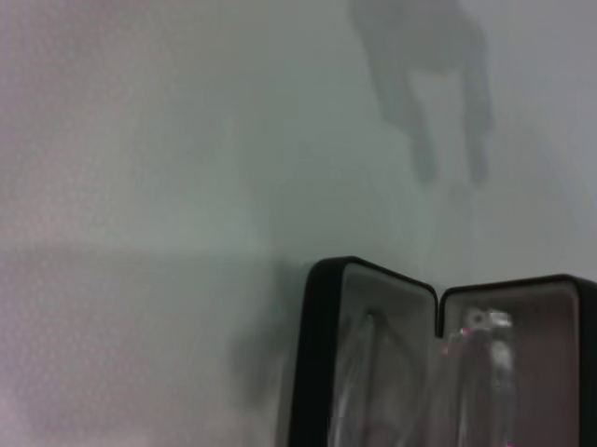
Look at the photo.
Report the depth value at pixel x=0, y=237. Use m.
0.139 metres
